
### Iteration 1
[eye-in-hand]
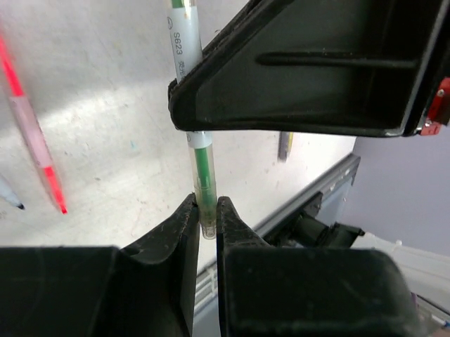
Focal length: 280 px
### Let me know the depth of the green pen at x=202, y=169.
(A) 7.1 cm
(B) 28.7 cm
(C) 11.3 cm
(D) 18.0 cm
C


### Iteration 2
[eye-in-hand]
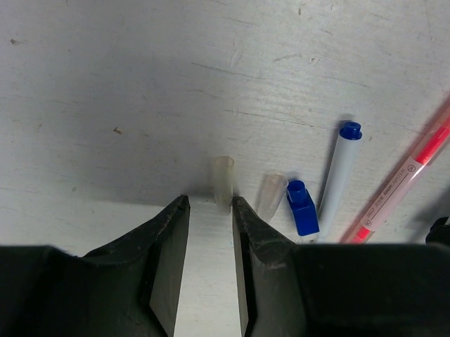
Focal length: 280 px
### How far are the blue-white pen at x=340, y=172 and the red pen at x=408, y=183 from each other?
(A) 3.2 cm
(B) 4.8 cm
B

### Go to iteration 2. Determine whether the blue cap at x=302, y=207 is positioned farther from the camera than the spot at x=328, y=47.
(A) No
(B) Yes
B

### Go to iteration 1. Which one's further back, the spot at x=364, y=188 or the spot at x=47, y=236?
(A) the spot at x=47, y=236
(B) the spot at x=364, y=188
B

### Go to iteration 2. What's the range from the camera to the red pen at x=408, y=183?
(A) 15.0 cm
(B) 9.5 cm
A

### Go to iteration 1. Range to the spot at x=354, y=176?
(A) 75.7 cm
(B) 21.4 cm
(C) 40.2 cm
A

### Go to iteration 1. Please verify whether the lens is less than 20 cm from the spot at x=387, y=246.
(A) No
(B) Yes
A

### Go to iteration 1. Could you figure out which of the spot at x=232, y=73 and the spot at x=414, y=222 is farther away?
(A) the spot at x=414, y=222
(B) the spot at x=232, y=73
A

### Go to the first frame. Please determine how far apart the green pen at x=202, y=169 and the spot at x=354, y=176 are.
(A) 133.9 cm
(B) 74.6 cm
B

